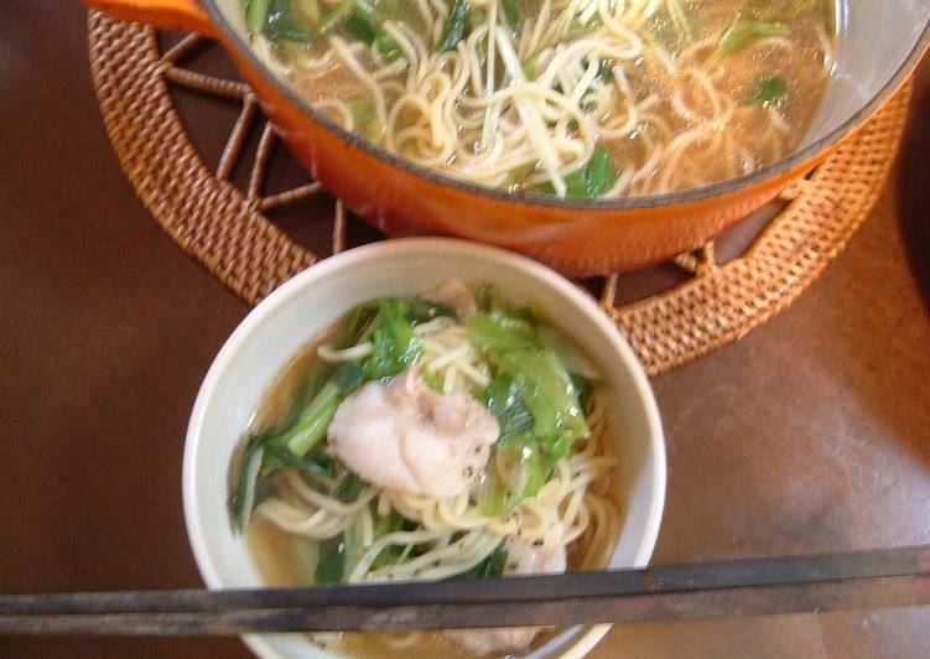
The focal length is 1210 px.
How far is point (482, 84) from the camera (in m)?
0.49
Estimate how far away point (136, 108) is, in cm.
49.4
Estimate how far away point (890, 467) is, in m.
0.47
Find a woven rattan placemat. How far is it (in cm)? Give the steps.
Pixel: (275, 254)
Edges: (114, 143), (826, 260)
Span in the image = sqrt((826 - 114)^2 + (260 - 143)^2) = 722 px
Physical span: about 28.8 cm
Distance from the camera = focal length * physical span / span in the image = 1210 * 28.8 / 722 = 48.3 cm
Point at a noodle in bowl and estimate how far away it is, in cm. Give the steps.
Pixel: (395, 280)
Edges: (198, 399), (659, 429)
Span in the image = sqrt((659 - 198)^2 + (429 - 399)^2) = 462 px
Physical span: about 16.1 cm
Distance from the camera = focal length * physical span / span in the image = 1210 * 16.1 / 462 = 42.2 cm
